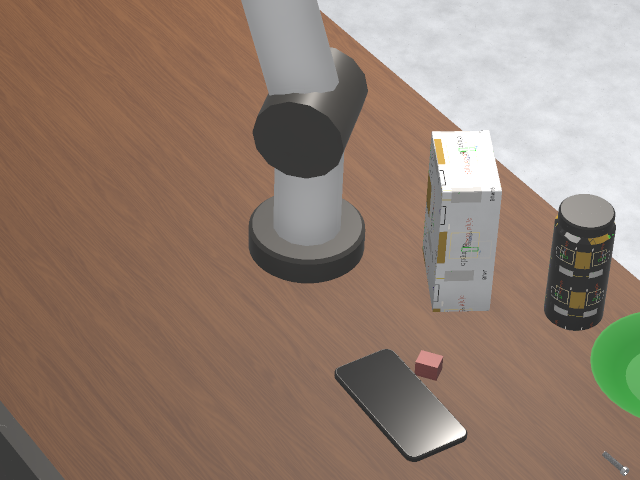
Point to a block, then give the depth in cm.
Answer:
(428,365), 237.5 cm

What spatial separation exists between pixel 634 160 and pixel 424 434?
5.729 ft

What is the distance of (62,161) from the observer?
2.651 meters

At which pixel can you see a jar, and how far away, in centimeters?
(580, 262), 238.1 centimeters

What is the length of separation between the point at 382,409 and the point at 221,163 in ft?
1.490

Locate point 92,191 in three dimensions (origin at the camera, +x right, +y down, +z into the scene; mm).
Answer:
(-263, -56, 2610)

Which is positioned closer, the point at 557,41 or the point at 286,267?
the point at 286,267

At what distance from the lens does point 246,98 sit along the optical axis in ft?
9.047

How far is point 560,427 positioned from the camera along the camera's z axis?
7.666 feet

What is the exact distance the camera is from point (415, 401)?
7.703 feet

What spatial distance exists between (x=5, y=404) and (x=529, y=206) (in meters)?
0.666

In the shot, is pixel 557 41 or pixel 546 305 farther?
pixel 557 41

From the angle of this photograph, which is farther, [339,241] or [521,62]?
[521,62]

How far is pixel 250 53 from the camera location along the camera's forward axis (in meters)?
2.830

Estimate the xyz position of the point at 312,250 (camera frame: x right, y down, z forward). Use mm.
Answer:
(-8, 12, 2487)

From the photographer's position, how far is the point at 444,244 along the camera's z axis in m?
2.405

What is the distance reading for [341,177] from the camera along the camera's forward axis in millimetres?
2463

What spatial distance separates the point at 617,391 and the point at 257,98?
647 mm

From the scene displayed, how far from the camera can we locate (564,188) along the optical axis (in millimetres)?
3898
